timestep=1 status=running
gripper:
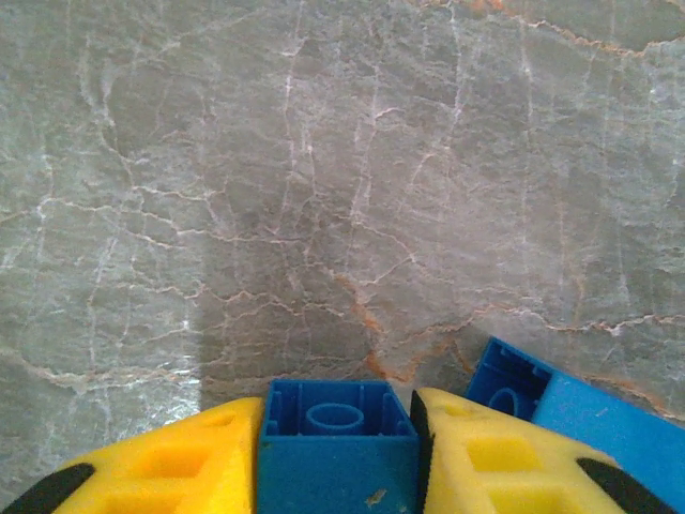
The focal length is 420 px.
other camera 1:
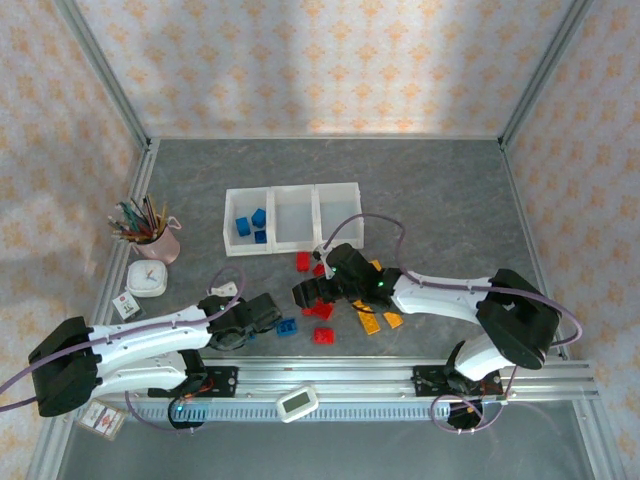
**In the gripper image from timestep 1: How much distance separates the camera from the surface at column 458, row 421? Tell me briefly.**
8 cm, roughly.

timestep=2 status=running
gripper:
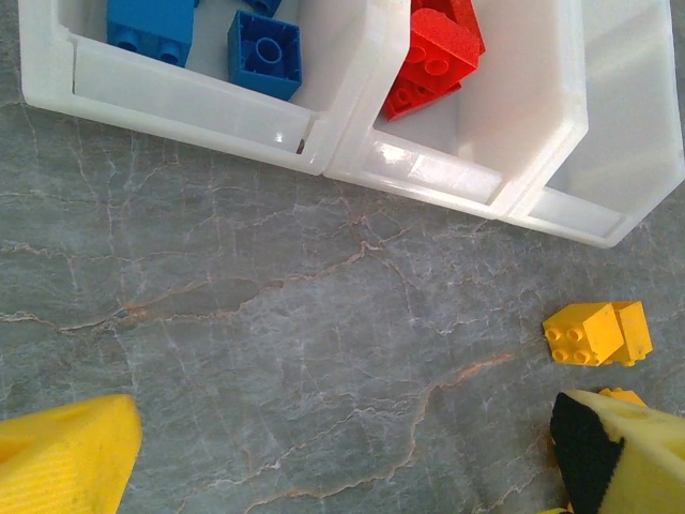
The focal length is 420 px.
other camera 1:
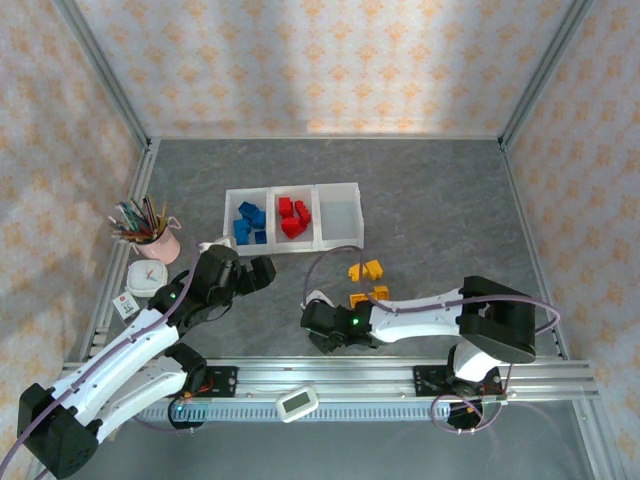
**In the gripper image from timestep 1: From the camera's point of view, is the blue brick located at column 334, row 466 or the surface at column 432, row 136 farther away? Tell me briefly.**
The surface at column 432, row 136, it's more distant.

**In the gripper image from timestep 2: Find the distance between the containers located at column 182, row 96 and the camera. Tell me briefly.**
Around 16 cm.

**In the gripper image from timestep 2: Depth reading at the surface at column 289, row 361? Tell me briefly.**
The camera is 21 cm from the surface at column 289, row 361.

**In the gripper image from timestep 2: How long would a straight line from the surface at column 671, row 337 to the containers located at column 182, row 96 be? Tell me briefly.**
Roughly 46 cm in a straight line.

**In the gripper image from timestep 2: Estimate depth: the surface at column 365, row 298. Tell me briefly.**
24 cm.

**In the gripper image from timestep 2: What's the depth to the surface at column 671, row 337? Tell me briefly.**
39 cm from the camera.

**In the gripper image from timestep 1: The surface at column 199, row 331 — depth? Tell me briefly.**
I'd say 11 cm.

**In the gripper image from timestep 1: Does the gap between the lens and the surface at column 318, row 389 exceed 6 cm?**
Yes.

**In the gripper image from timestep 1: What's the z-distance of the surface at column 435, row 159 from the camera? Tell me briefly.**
Maybe 11 cm.

